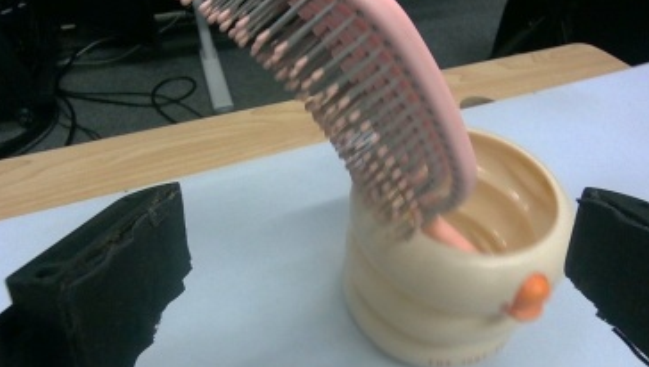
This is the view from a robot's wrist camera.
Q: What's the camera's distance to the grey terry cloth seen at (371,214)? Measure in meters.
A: I can't tell, because I don't see any grey terry cloth.
